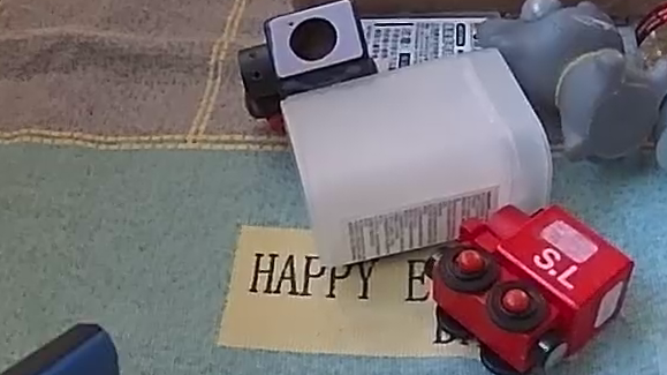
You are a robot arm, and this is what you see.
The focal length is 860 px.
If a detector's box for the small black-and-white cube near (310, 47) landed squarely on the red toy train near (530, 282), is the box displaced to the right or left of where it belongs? right
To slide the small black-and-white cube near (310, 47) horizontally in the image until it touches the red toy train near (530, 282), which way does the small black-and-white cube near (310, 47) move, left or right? right
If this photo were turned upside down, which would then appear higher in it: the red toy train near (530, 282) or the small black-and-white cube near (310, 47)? the red toy train
